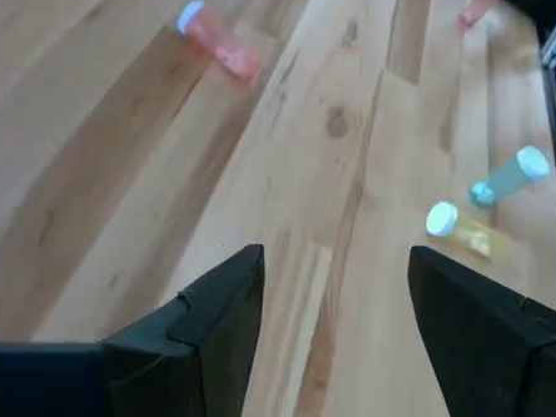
### What length does the pink-orange bottle at pixel (199, 24) have?
roughly 0.069 meters

### Say the depth of the white cap at pixel (442, 218).
roughly 0.299 meters

